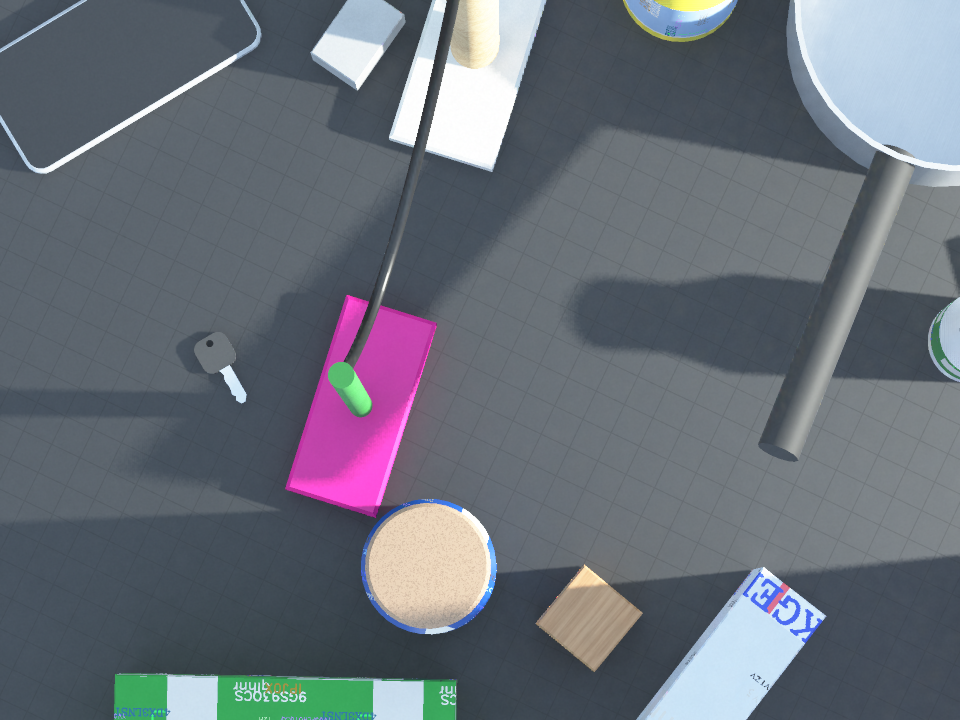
Q1. Tell me the distance from the camera to the jar at (x=428, y=566).
A1. Roughly 6.6 ft from the viewpoint.

Q2. Is the key at (x=220, y=361) nearer than 10 ft to the camera or not? (yes/no)
A2. Yes.

Q3. What's the length of the vector from the key at (x=220, y=361) to the block at (x=358, y=39)?
A3. Roughly 0.6 ft.

Q4. Compute the depth of the block at (x=358, y=39) in camera coordinates.
A4. 6.9 ft from the camera.

Q5. Estimate the camera's range to point (x=230, y=39).
A5. 6.9 ft, roughly.

Q6. what depth is point (x=420, y=322) at
A6. Approximately 6.9 ft.

